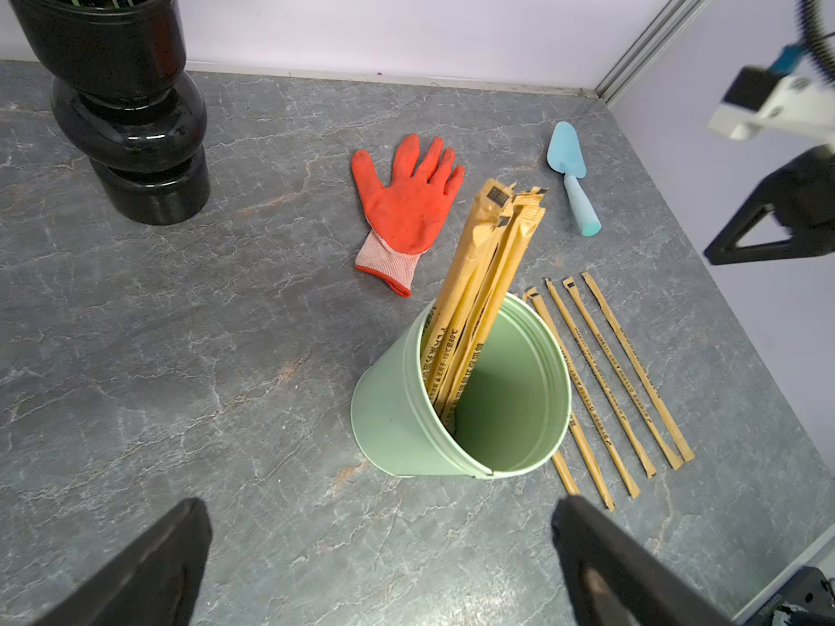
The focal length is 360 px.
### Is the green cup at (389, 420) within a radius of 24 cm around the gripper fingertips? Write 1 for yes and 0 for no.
1

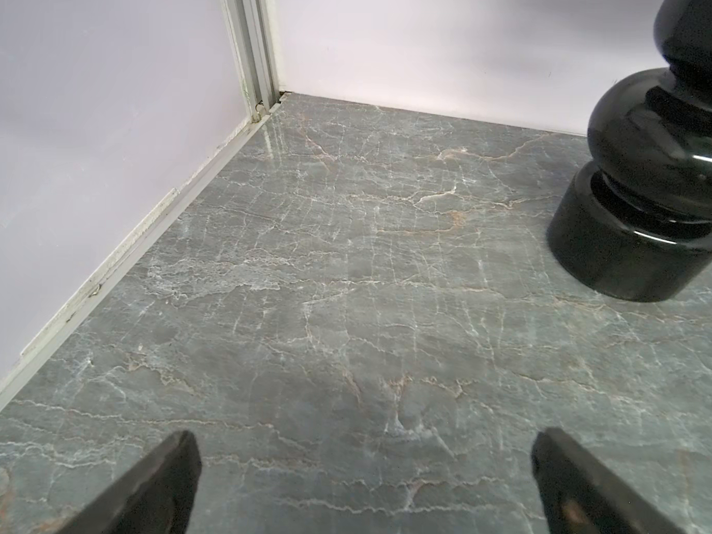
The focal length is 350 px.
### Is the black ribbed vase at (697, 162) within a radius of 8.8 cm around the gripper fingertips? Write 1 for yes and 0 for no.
0

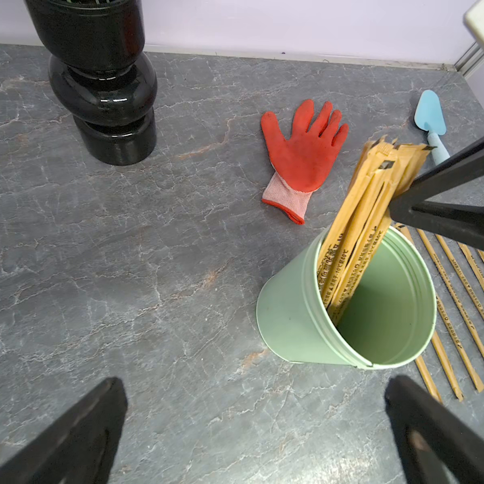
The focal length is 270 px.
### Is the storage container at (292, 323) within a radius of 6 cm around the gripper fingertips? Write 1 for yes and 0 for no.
0

